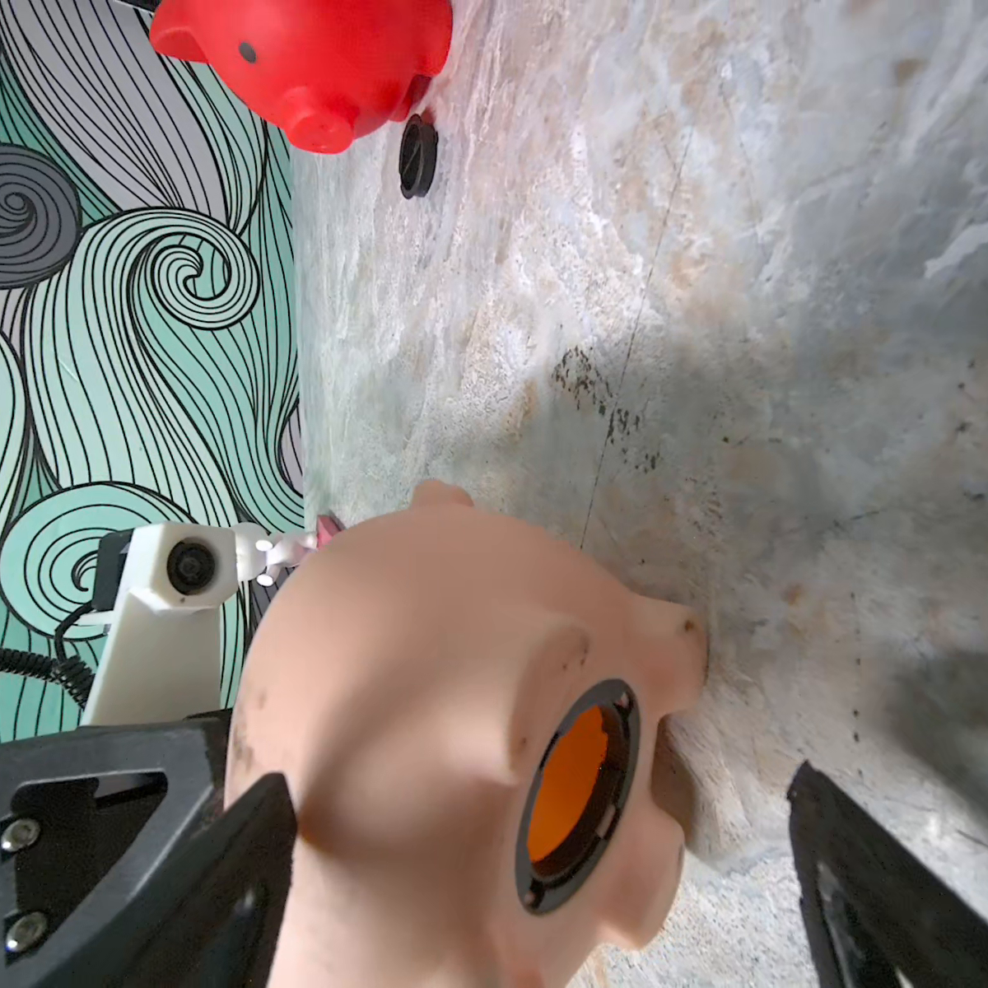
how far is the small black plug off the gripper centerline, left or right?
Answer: 5.9 centimeters left
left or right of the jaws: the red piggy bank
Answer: Left
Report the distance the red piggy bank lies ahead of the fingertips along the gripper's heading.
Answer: Roughly 20.6 centimeters
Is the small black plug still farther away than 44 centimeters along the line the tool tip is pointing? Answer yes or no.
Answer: No
